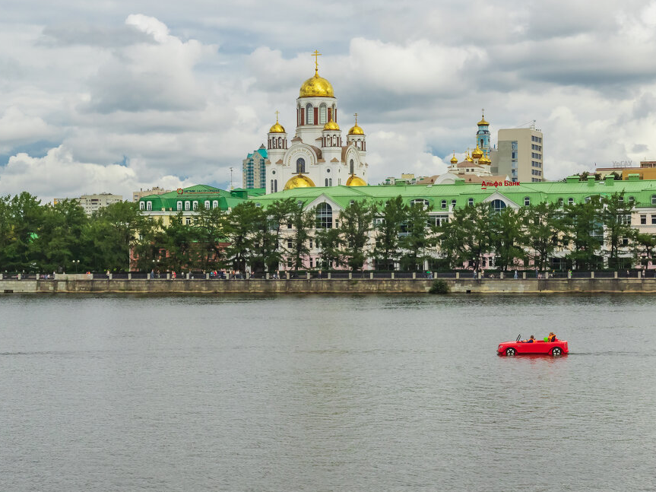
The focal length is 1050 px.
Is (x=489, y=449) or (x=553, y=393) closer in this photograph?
(x=489, y=449)

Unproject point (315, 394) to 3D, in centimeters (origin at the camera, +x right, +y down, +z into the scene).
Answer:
(-65, 746, 5272)

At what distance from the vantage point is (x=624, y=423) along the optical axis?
45124 millimetres

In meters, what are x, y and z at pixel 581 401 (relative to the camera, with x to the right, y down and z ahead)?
(12.10, 7.45, 50.33)

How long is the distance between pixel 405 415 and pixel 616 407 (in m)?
9.94

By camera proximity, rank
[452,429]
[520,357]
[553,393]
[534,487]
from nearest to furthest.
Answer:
[534,487]
[452,429]
[553,393]
[520,357]

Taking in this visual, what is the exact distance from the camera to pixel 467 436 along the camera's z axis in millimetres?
42572

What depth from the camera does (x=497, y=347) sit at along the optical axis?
70666 mm

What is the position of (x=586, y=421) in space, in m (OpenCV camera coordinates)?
(11.17, 7.59, 45.51)

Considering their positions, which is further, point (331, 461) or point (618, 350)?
point (618, 350)

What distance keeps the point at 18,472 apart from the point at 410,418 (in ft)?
56.6

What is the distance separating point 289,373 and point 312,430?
15.8 m

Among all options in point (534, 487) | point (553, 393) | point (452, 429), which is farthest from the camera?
point (553, 393)

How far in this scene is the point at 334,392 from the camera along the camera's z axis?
53.4 m

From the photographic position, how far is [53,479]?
36.4m

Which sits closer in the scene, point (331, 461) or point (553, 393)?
point (331, 461)

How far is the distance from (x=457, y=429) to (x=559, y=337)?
34.5m

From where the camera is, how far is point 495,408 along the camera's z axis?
48.4 metres

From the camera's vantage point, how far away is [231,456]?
3933 centimetres

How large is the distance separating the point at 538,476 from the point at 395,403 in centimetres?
1417

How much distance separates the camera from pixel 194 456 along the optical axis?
3934 cm

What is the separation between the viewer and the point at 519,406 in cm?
4884

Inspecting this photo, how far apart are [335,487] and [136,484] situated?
268 inches
